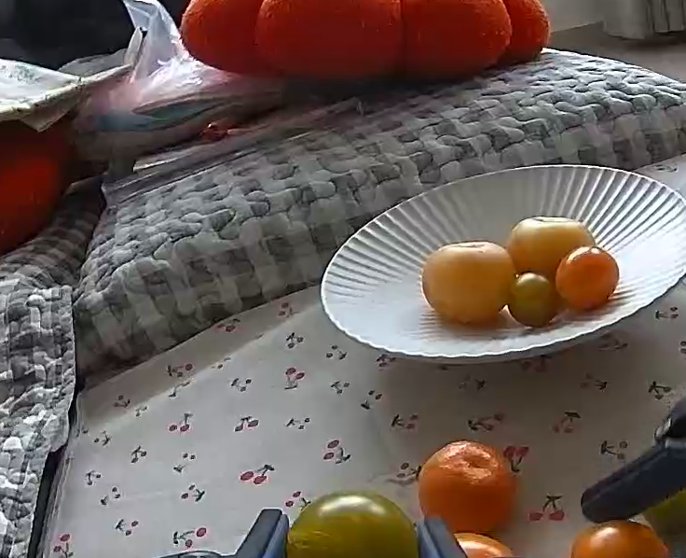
Could you check which is nearer to the camera, point (x=183, y=105) or point (x=524, y=172)?
A) point (x=183, y=105)
B) point (x=524, y=172)
B) point (x=524, y=172)
Let me know the depth of point (x=429, y=215).
A) 456 mm
B) 308 mm
A) 456 mm
If I'm looking through this camera, how far away is point (x=431, y=111)?
A) 558 mm
B) 3320 mm
C) 1832 mm
D) 1011 mm
A) 558 mm
Find which of point (x=455, y=108) and point (x=531, y=166) lies farther from the camera.
A) point (x=455, y=108)
B) point (x=531, y=166)
A) point (x=455, y=108)
depth of point (x=475, y=424)
A) 167 mm
B) 319 mm
C) 609 mm
B) 319 mm
Straight-line distance, point (x=475, y=424) to point (x=431, y=111)?
A) 159 mm
B) 315 mm
C) 627 mm
B) 315 mm
